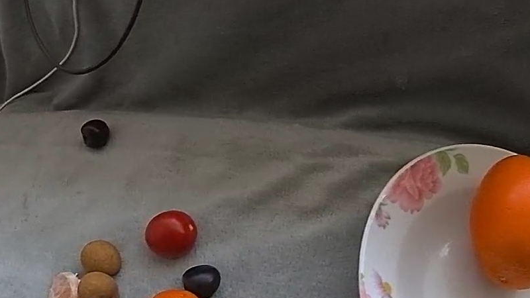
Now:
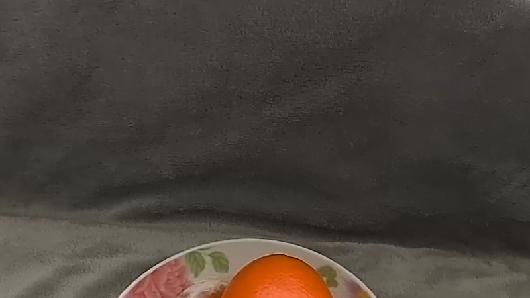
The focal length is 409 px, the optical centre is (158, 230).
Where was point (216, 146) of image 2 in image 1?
[451, 59]
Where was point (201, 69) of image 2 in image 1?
out of view
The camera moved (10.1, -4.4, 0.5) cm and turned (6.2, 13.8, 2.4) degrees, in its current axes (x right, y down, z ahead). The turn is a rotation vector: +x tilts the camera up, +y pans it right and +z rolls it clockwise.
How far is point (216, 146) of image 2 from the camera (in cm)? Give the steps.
Match in image 1: (451, 59)
Lens distortion: too large to triangulate
Depth ≈ 25.2 cm
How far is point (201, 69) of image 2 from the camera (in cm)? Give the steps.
Match in image 1: out of view, so can't triangulate
Depth ≈ 20.9 cm
